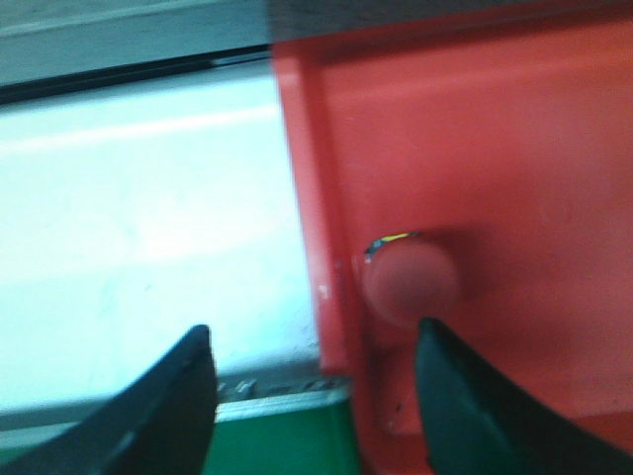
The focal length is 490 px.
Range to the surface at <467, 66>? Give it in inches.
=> Close to 10.6 inches.
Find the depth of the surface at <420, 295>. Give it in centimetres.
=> I'd estimate 19.0 centimetres.
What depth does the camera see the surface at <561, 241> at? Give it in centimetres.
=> I'd say 26.2 centimetres.
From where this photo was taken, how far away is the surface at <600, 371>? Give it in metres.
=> It's about 0.256 metres away.
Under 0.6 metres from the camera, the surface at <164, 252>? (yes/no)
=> yes
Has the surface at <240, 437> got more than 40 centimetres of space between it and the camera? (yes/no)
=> no
